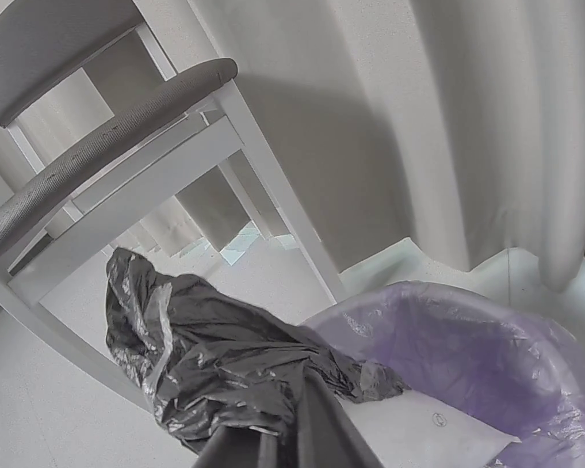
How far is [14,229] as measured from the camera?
21.3 centimetres

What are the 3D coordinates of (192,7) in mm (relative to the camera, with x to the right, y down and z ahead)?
(-125, -285, 304)

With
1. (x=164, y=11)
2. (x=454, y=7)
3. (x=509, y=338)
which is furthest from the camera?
(x=164, y=11)

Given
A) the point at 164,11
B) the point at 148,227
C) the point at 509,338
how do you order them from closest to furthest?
the point at 509,338 < the point at 164,11 < the point at 148,227

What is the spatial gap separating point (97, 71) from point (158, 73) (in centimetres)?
14.3

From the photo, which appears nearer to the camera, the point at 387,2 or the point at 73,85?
the point at 387,2

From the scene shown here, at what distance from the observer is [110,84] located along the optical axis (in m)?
0.559

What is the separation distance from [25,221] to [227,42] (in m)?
0.308

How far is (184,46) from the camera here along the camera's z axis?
17.92 inches

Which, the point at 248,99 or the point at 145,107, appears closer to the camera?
the point at 145,107

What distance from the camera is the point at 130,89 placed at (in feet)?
1.904

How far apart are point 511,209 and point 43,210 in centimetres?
57.1

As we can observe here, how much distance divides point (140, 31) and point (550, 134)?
71.6 cm

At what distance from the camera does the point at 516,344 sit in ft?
0.537

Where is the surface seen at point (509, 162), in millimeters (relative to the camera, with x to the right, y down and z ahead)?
(281, -89, 330)

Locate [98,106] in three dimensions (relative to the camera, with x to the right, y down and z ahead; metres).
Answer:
(-0.464, -0.301, 0.595)

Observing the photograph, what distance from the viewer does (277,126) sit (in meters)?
0.403

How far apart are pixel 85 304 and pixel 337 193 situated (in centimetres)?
118.0

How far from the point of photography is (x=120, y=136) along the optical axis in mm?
234

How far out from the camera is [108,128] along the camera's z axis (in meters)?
0.231

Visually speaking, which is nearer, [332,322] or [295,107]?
[332,322]

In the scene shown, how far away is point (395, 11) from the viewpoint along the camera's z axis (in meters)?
0.242

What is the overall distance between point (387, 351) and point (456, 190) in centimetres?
22.5
